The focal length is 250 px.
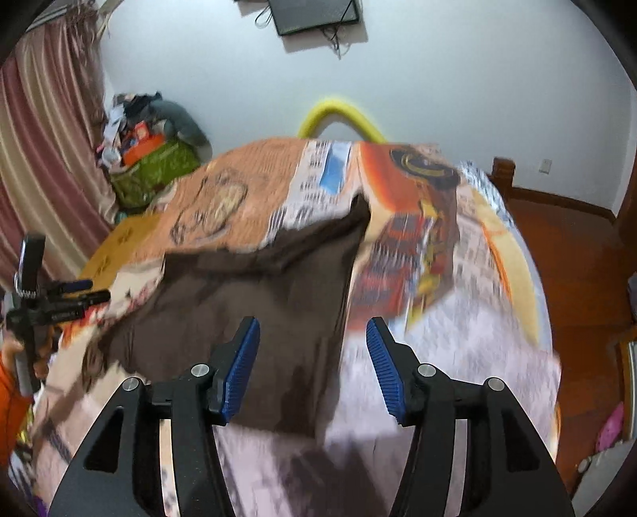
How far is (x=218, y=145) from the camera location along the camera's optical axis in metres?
1.406

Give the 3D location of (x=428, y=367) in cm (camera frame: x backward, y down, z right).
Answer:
(-7.4, 3.6, 4.2)

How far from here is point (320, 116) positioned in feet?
3.628

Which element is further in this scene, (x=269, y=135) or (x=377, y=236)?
(x=269, y=135)

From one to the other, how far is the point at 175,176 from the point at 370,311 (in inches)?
61.09

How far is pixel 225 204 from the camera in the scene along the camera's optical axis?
507 mm

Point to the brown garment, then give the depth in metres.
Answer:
[263,294], 0.256 metres

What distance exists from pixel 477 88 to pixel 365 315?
126.2 centimetres

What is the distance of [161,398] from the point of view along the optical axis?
0.062 m

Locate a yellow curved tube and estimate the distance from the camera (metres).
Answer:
(331,106), 1.049 metres

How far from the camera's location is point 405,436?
13.1cm

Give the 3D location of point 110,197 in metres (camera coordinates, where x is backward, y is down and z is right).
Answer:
(-1.295, -0.494, -1.429)

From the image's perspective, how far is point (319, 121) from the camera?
3.740ft

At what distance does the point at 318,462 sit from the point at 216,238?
409 mm

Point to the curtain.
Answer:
(35,151)

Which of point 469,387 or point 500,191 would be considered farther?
point 500,191

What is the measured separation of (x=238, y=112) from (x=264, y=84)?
24.7 cm

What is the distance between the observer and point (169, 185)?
36.93 inches

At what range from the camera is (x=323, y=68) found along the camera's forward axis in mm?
917

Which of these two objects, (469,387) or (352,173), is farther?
(352,173)
